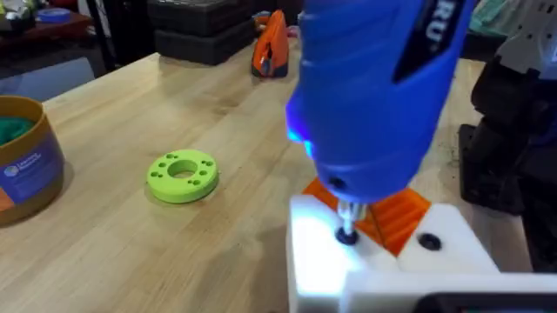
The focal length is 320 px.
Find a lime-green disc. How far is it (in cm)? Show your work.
Position in the image: (175, 188)
Opposite edges: (147, 176), (218, 176)
Span in the image = 218 − 147 = 71 px
Physical span ≈ 8.7 cm
Depth = focal length × physical span / span in the image = 320 × 8.7 / 71 = 39.2 cm
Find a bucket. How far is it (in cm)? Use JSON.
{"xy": [31, 156], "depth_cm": 33.3}
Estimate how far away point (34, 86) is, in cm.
127.5
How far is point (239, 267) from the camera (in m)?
0.321
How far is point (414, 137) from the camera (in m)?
0.114
